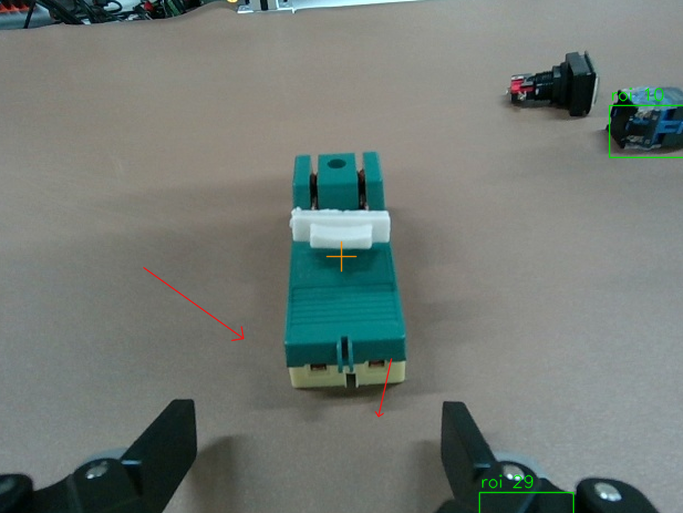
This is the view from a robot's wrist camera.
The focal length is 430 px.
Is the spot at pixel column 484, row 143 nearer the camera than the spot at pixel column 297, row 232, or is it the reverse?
the spot at pixel column 297, row 232

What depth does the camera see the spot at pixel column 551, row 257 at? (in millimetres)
217 mm

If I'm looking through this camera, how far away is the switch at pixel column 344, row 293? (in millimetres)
165 mm

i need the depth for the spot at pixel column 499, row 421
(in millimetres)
153 mm

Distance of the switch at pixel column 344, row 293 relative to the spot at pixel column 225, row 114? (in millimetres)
266 mm

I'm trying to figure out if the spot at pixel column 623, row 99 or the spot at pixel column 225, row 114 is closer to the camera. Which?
the spot at pixel column 623, row 99

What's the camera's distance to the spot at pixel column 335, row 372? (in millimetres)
161 mm

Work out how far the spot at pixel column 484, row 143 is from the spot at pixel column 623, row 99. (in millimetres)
96 mm

